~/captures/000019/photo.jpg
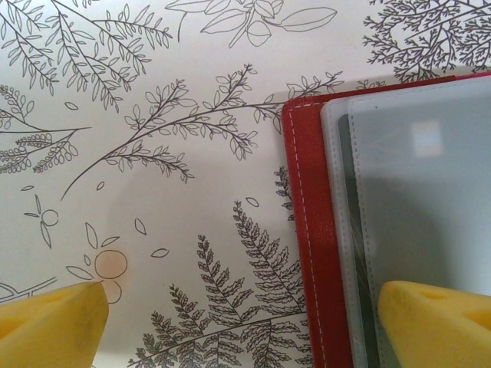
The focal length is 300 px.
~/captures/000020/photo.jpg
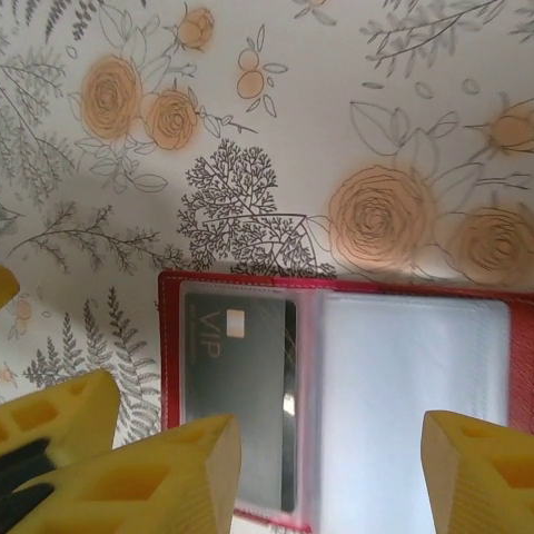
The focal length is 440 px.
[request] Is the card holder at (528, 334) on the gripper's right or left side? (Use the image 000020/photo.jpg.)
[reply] Right, as far as I can tell.
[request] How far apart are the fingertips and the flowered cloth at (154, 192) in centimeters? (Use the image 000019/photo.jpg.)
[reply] 5.1 centimetres, roughly.
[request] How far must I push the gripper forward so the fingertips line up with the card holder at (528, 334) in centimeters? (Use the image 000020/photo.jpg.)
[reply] That'd be 4.9 centimetres.
